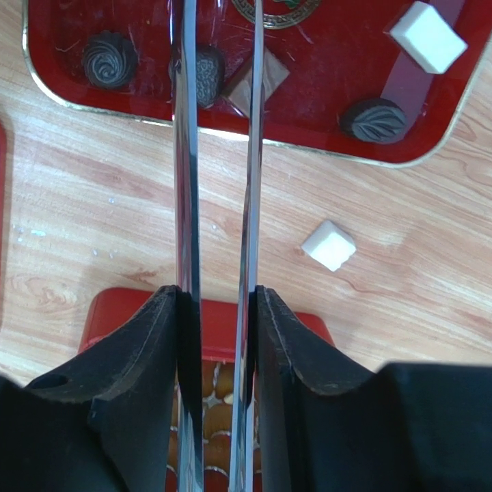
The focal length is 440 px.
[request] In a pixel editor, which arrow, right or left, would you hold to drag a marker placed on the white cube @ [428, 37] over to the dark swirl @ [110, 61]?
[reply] left
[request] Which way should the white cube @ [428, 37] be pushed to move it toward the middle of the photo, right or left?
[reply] left
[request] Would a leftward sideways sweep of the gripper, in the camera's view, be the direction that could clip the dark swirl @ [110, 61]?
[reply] yes
